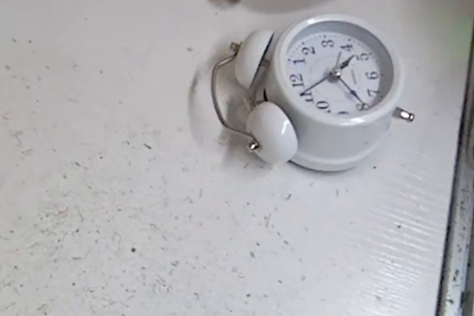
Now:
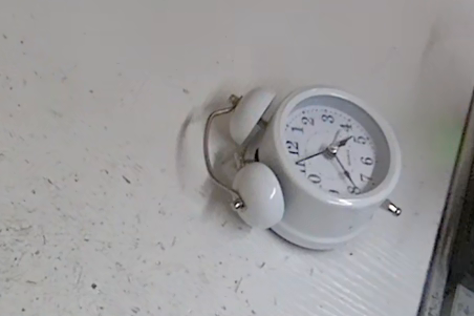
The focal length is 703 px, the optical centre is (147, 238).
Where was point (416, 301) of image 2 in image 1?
[447, 198]
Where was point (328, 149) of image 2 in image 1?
[332, 73]
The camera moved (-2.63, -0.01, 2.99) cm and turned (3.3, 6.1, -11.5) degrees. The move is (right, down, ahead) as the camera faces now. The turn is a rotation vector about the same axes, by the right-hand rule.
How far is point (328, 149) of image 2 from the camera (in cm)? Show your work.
Same point in image 1: (332, 73)
Lens distortion: small, but non-square pixels can throw off triangulation
Depth ≈ 41.2 cm
